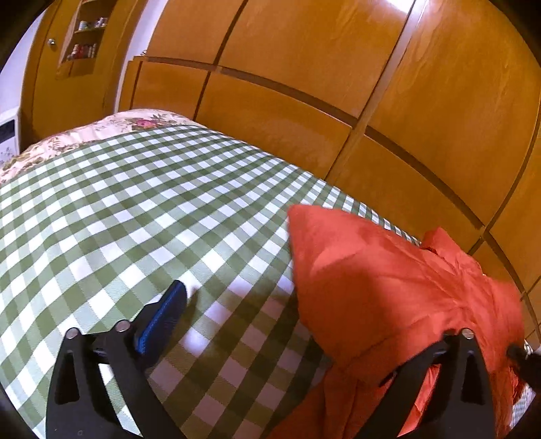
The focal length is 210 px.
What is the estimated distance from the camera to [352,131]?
36.4 cm

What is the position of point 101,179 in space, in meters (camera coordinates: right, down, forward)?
(-0.184, -0.053, 0.167)

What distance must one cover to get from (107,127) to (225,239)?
0.948 feet

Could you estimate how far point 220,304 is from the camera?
0.134m

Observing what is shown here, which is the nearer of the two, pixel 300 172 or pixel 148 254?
pixel 148 254

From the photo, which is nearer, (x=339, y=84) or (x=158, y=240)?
(x=158, y=240)

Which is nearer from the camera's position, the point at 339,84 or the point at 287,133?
the point at 339,84

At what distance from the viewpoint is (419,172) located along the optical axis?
33.3cm

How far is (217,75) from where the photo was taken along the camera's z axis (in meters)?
0.414

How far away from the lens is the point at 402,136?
322mm

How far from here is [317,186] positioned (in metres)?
0.340

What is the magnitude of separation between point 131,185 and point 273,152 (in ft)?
1.106

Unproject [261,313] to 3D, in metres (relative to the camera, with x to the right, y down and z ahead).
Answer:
(-0.006, 0.063, 0.143)

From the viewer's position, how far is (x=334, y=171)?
41.8 centimetres

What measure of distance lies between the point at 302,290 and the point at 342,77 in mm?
409

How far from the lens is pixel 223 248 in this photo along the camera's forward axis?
6.82 inches

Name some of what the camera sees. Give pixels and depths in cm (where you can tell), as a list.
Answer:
- wardrobe (304, 84): 35.6 cm
- bed (135, 209): 16.3 cm
- garment (389, 287)
